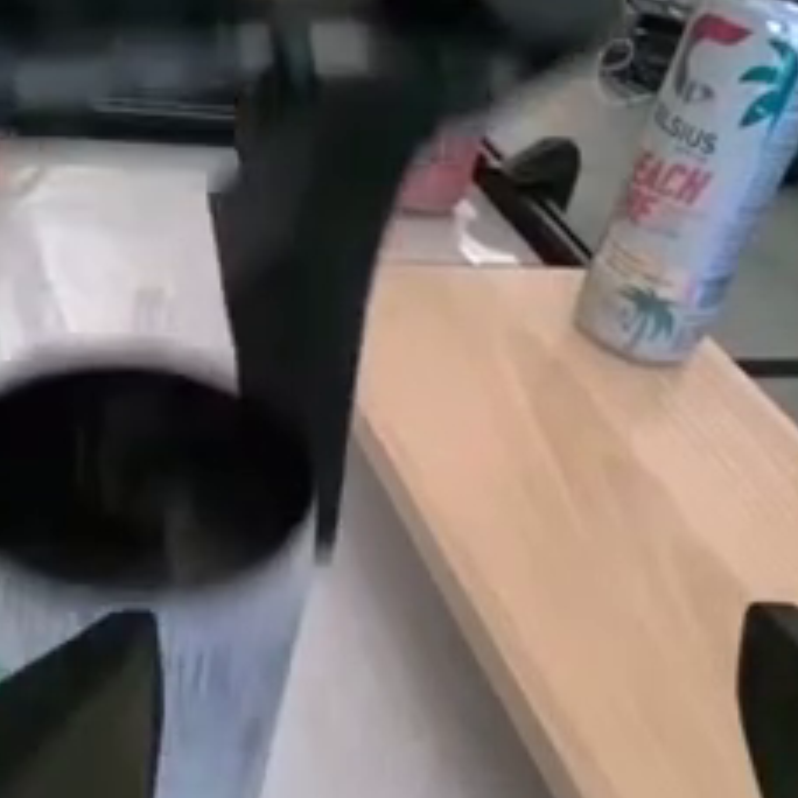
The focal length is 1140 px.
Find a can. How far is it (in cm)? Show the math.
Pixel: (771, 29)
Opposite edges: (645, 133), (772, 192)
Apparent size = √((772 − 645)² + (192 − 133)²) = 140 px
True size ≈ 5.4 cm
Depth = focal length × true size / apparent size = 1140 × 5.4 / 140 = 44.0 cm
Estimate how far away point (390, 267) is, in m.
0.51
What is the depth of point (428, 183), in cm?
64.8
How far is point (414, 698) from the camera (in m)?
0.38
